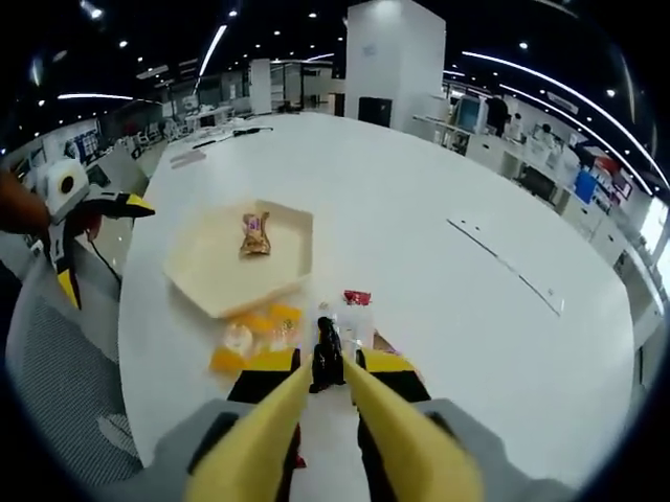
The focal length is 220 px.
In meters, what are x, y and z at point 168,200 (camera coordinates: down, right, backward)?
(-0.136, -0.413, -0.435)

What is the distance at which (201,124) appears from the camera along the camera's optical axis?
3.873m

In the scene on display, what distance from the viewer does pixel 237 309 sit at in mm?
201

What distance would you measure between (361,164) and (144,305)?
0.583 m

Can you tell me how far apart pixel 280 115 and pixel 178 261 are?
5.282ft

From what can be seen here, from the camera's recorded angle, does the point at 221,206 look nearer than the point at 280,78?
Yes

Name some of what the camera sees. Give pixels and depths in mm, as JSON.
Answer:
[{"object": "wrapped snack", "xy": [253, 235], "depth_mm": 293}, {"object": "red packet", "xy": [357, 298], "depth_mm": 238}, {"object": "tray", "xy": [199, 288], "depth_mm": 243}]

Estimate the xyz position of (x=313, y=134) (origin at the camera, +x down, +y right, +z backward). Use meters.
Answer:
(-0.518, -0.077, -0.856)

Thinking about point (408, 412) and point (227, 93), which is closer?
point (408, 412)

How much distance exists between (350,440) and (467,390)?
126mm

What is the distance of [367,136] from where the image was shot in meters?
0.854

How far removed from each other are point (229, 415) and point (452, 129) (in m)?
2.580

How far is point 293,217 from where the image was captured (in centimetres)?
32.5

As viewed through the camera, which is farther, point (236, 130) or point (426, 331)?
point (236, 130)

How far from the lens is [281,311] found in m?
0.221

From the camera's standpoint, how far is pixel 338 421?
15.0 cm

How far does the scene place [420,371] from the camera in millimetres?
182

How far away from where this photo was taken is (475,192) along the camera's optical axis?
19.54 inches
